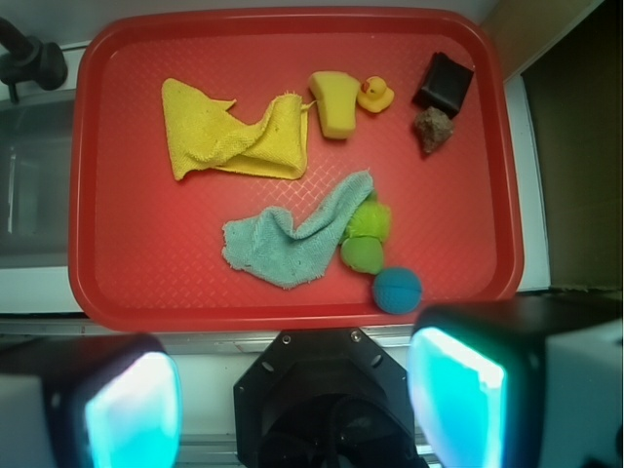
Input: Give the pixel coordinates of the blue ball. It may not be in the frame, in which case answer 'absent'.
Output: [398, 291]
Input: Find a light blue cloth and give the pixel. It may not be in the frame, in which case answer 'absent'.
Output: [289, 240]
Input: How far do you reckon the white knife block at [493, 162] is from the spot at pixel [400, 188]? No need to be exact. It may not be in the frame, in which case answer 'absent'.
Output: absent
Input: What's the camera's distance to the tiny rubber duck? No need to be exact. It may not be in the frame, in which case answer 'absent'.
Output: 28 centimetres
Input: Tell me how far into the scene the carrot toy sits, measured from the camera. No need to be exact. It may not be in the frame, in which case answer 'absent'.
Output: absent
